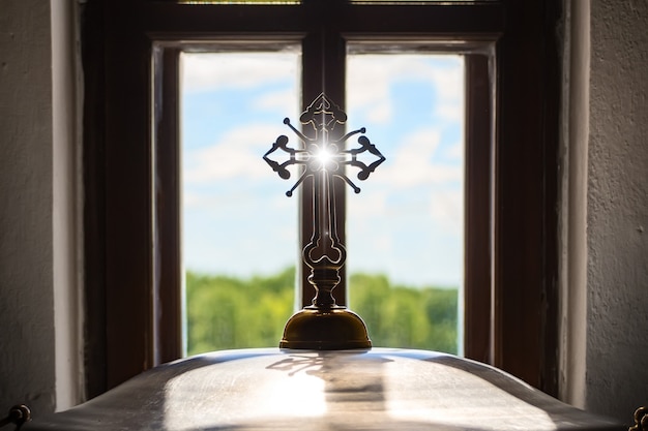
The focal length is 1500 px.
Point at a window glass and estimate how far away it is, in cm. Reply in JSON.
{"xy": [237, 198], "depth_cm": 399.2}
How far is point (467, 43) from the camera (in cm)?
391.7
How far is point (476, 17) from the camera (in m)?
3.889
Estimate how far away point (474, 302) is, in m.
3.946
